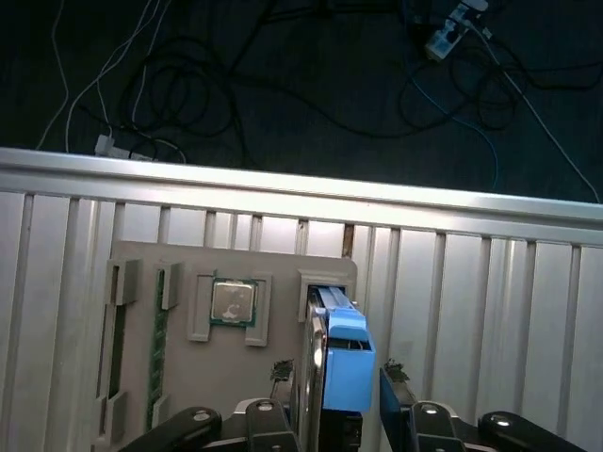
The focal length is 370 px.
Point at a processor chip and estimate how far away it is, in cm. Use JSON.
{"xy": [233, 297], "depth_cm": 29.9}
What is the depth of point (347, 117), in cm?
114.7
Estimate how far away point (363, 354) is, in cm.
16.1
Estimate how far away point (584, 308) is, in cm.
32.1
